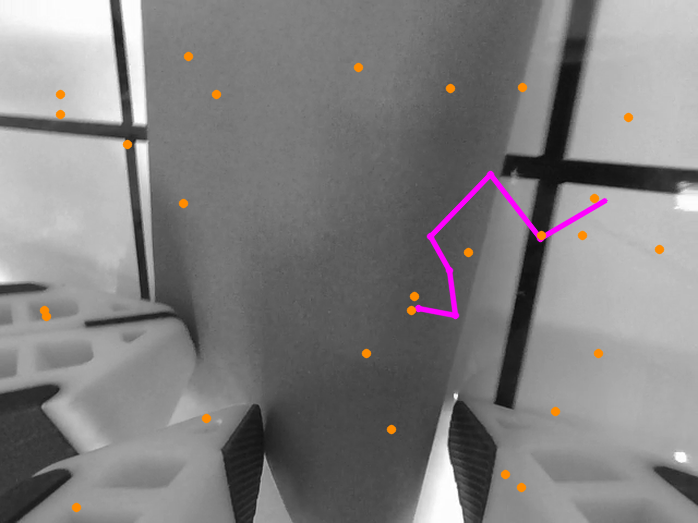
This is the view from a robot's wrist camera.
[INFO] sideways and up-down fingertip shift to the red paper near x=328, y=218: Left: 0.6 cm, up: 4.2 cm.
